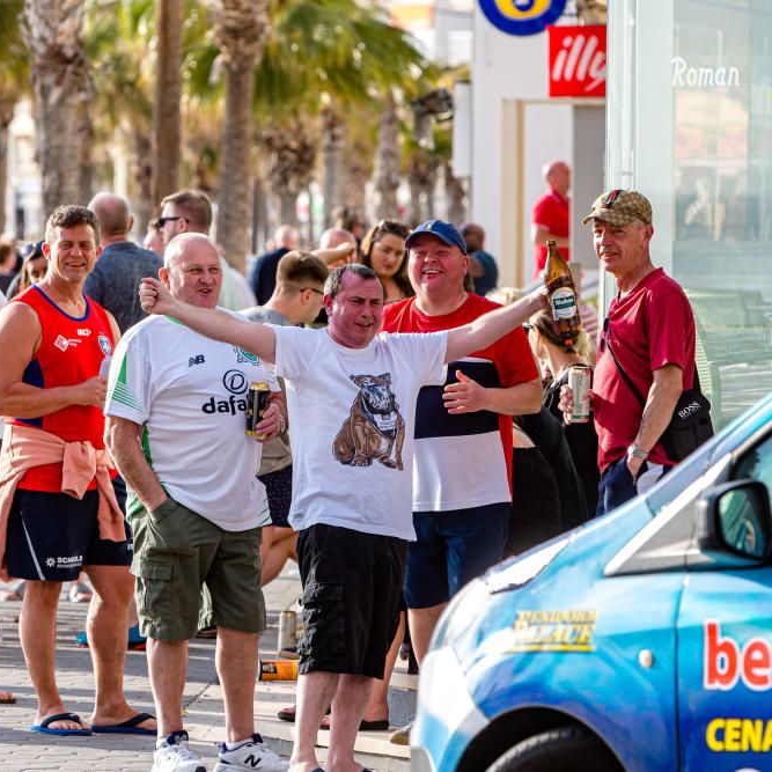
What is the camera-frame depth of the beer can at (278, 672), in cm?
1696.5
